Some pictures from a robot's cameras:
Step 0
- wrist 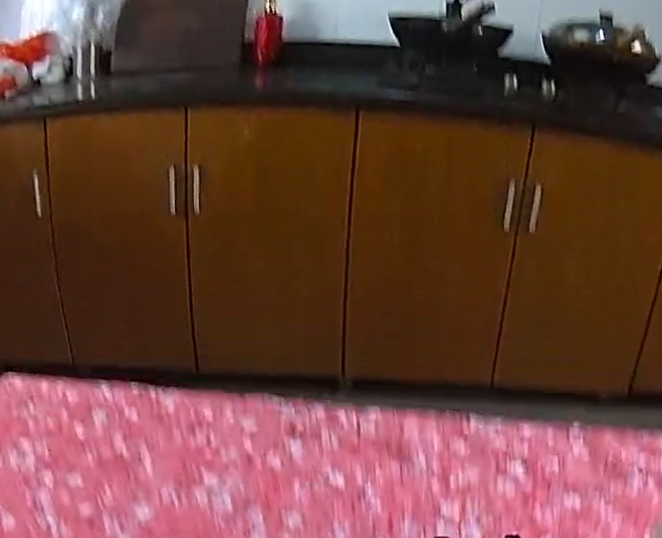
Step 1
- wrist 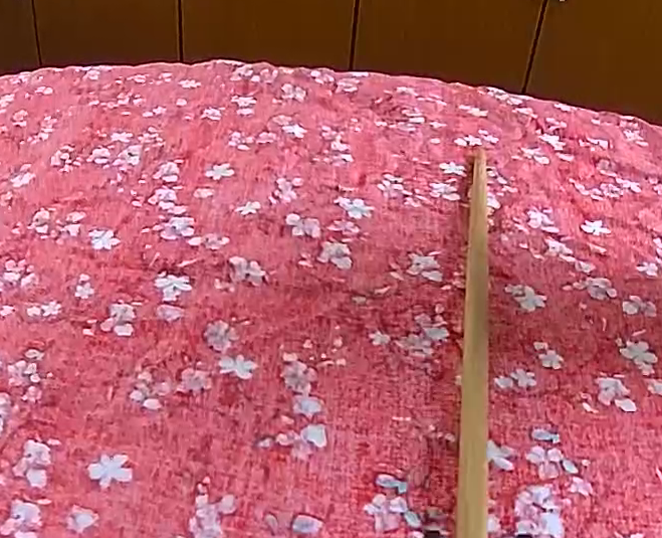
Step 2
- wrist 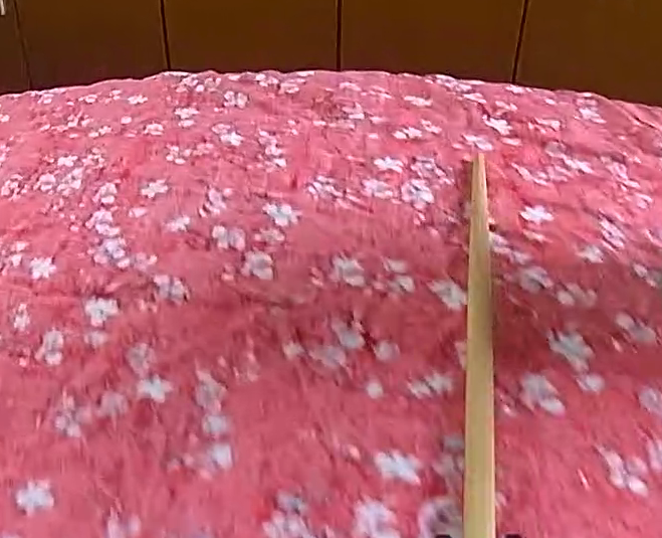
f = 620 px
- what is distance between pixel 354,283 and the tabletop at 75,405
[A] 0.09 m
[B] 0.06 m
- [A] 0.09 m
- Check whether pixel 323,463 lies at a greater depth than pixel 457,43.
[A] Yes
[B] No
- [B] No
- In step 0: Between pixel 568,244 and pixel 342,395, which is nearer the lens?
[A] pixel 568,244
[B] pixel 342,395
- [A] pixel 568,244
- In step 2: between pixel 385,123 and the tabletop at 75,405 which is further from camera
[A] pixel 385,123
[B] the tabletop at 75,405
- [A] pixel 385,123
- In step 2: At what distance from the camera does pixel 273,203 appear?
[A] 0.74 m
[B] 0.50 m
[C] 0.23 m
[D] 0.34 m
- [C] 0.23 m
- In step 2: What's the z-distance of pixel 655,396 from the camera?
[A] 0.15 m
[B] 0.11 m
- [A] 0.15 m
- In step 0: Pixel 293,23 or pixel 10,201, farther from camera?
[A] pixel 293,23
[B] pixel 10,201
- [A] pixel 293,23
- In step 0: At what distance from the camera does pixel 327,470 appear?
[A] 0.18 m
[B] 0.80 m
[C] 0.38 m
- [C] 0.38 m
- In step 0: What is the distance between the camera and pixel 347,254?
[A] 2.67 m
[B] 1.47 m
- [B] 1.47 m
